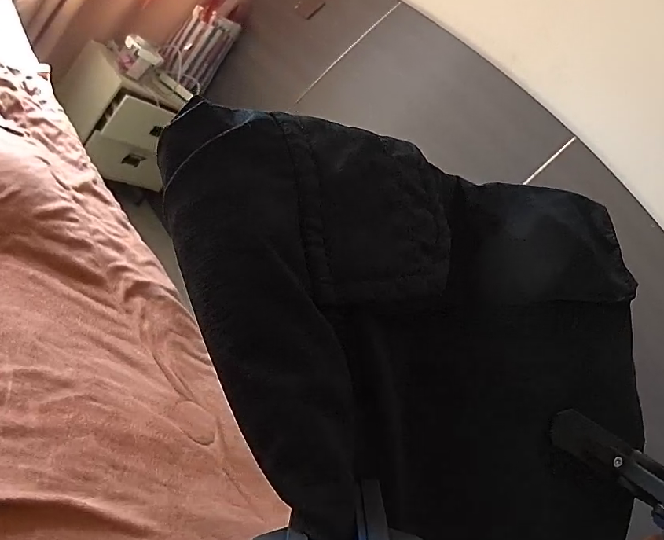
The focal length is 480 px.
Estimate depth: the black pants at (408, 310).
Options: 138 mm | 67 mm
138 mm
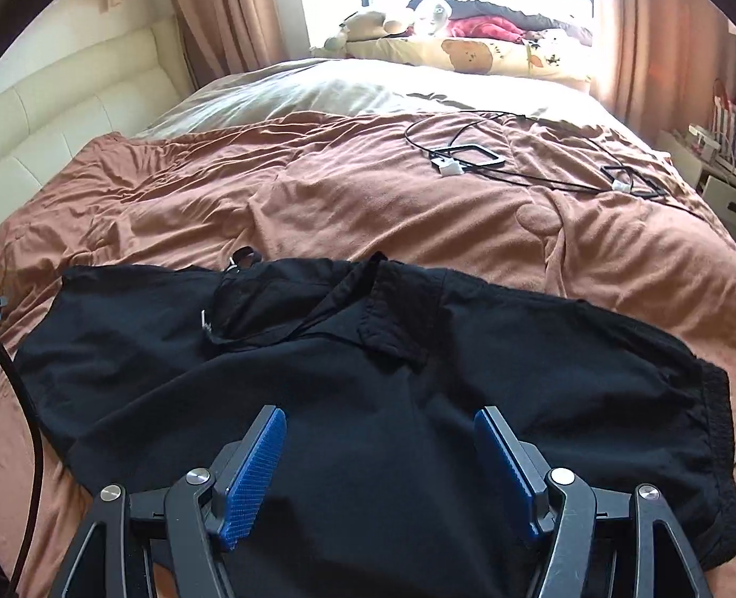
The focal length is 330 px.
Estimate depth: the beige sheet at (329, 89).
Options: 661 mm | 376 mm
661 mm
